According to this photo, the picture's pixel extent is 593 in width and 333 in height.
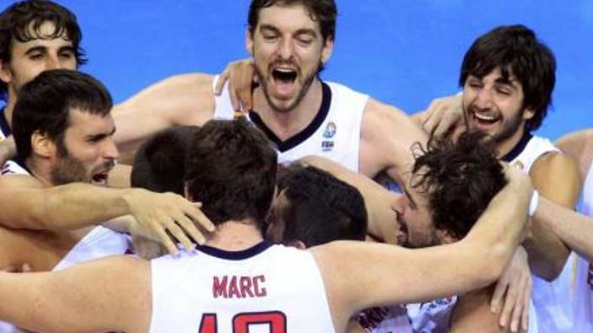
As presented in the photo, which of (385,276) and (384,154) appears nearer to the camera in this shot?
(385,276)

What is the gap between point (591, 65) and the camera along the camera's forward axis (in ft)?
76.0

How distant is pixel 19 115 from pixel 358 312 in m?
1.61

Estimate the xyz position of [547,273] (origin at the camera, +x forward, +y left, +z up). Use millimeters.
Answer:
(9644, -932, -397)

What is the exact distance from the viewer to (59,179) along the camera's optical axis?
900 cm

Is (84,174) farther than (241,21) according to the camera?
No

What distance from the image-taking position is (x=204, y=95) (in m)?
11.6

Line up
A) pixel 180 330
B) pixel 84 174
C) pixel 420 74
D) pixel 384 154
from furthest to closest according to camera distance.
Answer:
pixel 420 74, pixel 384 154, pixel 84 174, pixel 180 330

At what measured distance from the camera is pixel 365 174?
37.4 feet

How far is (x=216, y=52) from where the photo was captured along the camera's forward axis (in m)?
23.3

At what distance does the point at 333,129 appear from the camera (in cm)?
1143

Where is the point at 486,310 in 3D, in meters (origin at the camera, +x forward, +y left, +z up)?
(8.25, -0.60, -0.46)

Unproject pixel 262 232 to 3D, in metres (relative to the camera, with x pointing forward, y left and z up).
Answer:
(7.70, 0.10, -0.19)

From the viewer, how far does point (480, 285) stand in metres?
7.91

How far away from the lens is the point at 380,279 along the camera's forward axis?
25.0ft

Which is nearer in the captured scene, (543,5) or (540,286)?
(540,286)

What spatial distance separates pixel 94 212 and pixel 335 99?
3546 millimetres

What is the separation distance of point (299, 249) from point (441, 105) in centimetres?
431

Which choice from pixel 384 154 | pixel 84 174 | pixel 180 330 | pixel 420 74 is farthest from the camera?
pixel 420 74

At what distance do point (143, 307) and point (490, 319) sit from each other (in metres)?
1.33

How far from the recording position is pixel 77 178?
9.04 m

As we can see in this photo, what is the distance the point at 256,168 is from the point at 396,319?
1186 mm

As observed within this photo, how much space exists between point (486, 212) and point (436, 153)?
36 cm
